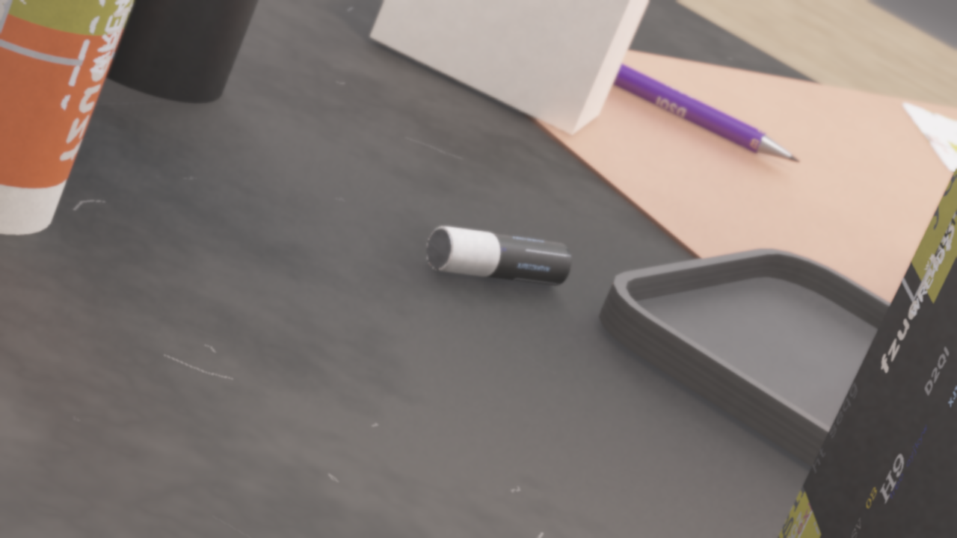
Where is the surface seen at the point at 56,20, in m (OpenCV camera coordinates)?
(-0.117, -0.069, 0.850)

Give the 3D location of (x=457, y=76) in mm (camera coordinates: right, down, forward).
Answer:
(-8, -74, 1178)

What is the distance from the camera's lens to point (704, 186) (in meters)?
1.180

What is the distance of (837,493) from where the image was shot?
0.729 m

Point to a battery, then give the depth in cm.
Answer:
(498,256), 99.0 cm

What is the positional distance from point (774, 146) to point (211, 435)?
0.486m

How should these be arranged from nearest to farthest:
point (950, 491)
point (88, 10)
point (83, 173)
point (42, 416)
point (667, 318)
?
point (950, 491)
point (42, 416)
point (88, 10)
point (83, 173)
point (667, 318)

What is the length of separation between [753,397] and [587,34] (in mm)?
242

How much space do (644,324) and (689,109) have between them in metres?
0.284

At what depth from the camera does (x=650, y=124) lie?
122.9 cm

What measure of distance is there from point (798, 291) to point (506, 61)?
6.09 inches

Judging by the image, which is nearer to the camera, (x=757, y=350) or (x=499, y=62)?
(x=757, y=350)

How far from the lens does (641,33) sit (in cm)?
136.1

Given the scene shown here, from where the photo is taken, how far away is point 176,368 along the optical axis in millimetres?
838

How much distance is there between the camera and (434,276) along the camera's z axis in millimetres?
980

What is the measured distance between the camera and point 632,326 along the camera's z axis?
0.982 m

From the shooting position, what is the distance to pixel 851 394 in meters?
0.742

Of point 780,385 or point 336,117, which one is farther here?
point 336,117
